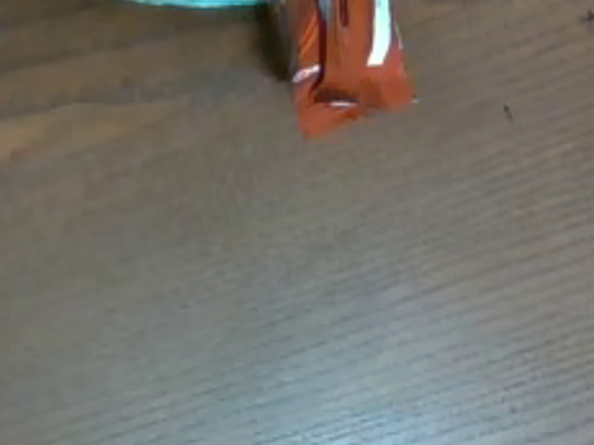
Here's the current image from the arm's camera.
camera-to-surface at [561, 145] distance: 0.279 metres
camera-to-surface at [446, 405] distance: 0.275 metres
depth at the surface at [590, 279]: 0.279 metres
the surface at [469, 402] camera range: 0.276 metres
